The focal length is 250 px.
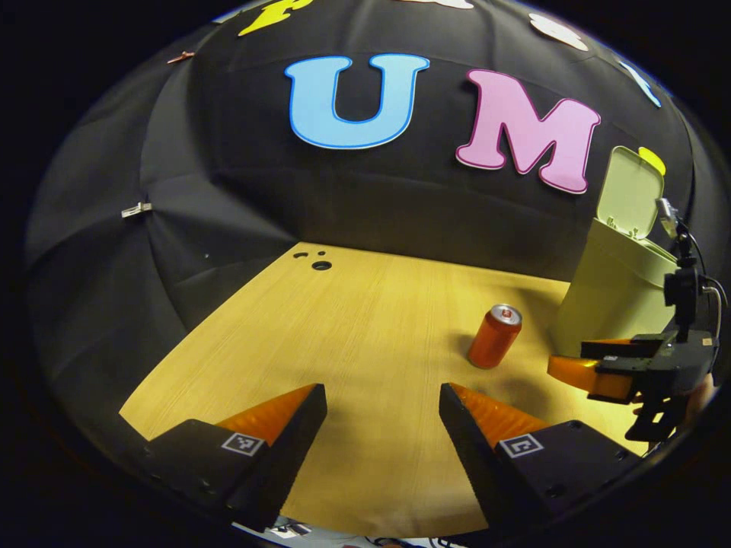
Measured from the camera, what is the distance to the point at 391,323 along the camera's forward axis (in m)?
0.439

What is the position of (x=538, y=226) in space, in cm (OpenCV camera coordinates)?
(44.4, -14.5, 50.4)

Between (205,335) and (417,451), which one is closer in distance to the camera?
(417,451)

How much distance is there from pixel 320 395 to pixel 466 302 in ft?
1.449

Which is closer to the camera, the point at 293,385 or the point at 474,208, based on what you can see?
the point at 293,385

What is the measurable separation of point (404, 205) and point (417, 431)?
1.739 feet

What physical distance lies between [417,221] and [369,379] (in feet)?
1.439

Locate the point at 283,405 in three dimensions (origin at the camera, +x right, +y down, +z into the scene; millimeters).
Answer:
(-48, 83, 114)

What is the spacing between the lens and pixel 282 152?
520mm

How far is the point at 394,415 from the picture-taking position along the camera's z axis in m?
0.265

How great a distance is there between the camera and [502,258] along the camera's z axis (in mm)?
592

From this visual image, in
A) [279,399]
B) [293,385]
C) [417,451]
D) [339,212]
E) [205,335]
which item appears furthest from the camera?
[339,212]

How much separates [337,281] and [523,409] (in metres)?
0.476

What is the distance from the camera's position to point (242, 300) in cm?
48.0

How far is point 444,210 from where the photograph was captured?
0.553 m

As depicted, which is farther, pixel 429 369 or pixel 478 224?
pixel 478 224

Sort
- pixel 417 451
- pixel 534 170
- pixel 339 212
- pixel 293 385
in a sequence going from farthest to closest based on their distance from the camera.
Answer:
pixel 339 212, pixel 534 170, pixel 293 385, pixel 417 451

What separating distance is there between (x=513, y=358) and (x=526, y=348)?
0.048 meters

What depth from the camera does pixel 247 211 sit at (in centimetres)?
62.6

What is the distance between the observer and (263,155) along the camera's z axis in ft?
1.733

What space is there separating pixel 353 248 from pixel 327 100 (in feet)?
1.579

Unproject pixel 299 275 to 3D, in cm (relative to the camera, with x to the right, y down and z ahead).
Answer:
(-16.1, 0.5, 58.0)

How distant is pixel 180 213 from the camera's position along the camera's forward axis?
518 mm
